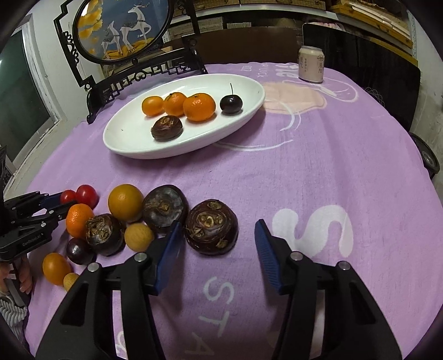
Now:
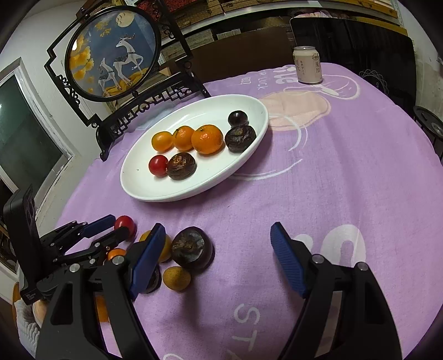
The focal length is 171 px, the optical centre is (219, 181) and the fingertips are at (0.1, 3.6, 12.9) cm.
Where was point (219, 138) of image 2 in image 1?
[211, 106]
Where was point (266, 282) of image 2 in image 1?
[243, 254]
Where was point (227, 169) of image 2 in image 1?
[213, 131]
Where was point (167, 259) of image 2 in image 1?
[137, 219]
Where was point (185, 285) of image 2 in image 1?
[146, 245]
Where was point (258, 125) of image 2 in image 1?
[252, 102]
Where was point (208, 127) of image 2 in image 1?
[202, 95]
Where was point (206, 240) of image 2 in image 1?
[183, 202]
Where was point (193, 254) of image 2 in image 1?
[169, 217]
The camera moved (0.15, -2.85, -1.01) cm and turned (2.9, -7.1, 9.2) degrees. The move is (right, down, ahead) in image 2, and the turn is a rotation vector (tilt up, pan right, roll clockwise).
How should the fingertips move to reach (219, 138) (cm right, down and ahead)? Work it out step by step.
In image 1: (211, 106)
Lens distortion: too large to triangulate
Depth ≈ 22.5 cm
Right of the camera = (x - centre x) * depth / focal length = (219 - 219) * 22.5 / 171 = 0.0 cm
Down from the camera = (y - centre y) * depth / focal length = (138 - 181) * 22.5 / 171 = -5.7 cm
Offset = (right, down, depth) - fingertips = (0.0, -5.7, 22.5) - (0.1, 3.6, 12.9) = (-0.1, -9.3, 9.6) cm
Between the fingers? no
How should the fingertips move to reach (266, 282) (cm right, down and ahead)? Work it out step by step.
In image 1: (243, 254)
Lens distortion: too large to triangulate
Depth ≈ 11.7 cm
Right of the camera ≈ 3.8 cm
Down from the camera ≈ 8.2 cm
Offset = (right, down, depth) - fingertips = (3.8, 8.2, 11.7) - (0.1, 3.6, 12.9) = (3.7, 4.6, -1.2) cm
Between the fingers? no
